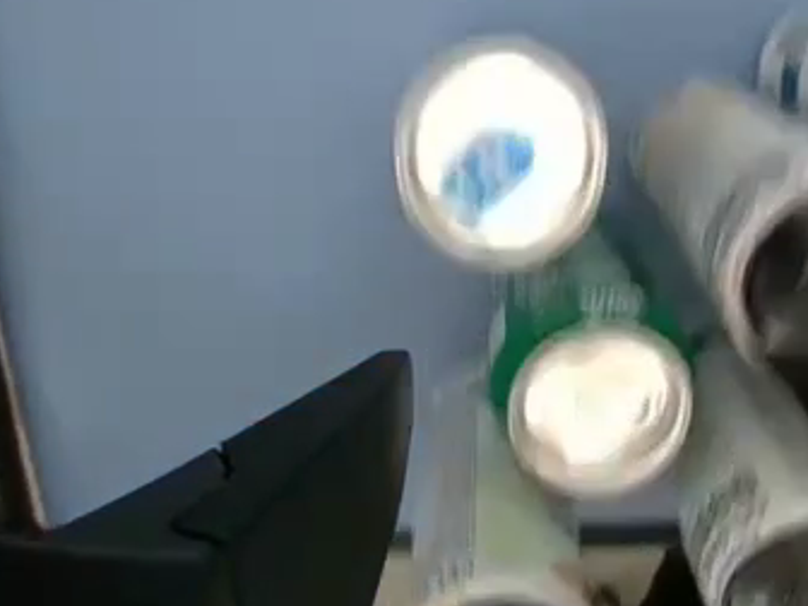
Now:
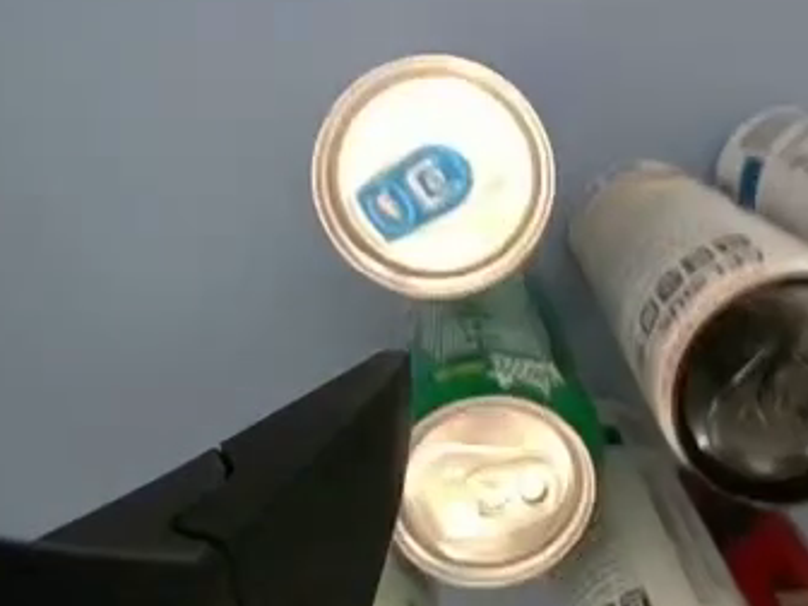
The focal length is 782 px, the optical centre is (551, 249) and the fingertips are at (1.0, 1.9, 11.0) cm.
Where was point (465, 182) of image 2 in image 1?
[528, 158]
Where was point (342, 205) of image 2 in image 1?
[425, 195]
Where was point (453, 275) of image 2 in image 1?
[529, 247]
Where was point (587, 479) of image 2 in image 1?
[683, 386]
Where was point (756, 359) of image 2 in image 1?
out of view
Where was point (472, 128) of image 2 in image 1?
[526, 108]
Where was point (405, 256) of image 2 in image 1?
[486, 235]
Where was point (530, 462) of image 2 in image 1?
[629, 380]
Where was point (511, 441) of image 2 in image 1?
[609, 363]
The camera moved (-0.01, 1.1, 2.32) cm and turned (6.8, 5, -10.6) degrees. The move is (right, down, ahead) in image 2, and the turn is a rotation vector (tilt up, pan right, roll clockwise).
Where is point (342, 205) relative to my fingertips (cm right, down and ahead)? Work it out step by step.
In image 1: (425, 195)
Lens distortion: small
Without the rotation = (425, 195) rotated by (-6.8, -5, 10.6) degrees = (358, 258)
Shift in y = 258 - 205 = 53 px
Pixels from centre = 258 - 249 = 9 px
Depth = (focal length * move down - pixels from centre * move ahead) / shift = (782 * 1.1 - 9 * 2.32) / 53 = (860.2 - 20.88) / 53 = 839.32 / 53 = 15.8 cm
Right of the camera = (x - centre x) * depth / focal length = (342 - 551) * 15.8 / 782 = -4.2 cm
Down from the camera = (y - centre y) * depth / focal length = (205 - 249) * 15.8 / 782 = -0.9 cm
From the fingertips = (right, down, depth) - fingertips = (-4.2, -0.9, 15.8) - (1.0, 1.9, 11.0) = (-5.2, -2.8, 4.8) cm
Would closing now pinch that exact spot? no
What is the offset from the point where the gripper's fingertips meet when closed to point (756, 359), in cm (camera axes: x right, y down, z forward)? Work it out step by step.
In image 1: out of view, so can't triangulate
Estimated depth: about 16.6 cm
Right of the camera = (x - centre x) * depth / focal length = (756 - 551) * 16.6 / 782 = 4.4 cm
Down from the camera = (y - centre y) * depth / focal length = (359 - 249) * 16.6 / 782 = 2.3 cm
From the fingertips = (right, down, depth) - fingertips = (4.4, 2.3, 16.6) - (1.0, 1.9, 11.0) = (3.4, 0.4, 5.6) cm
Would closing now pinch that exact spot? no
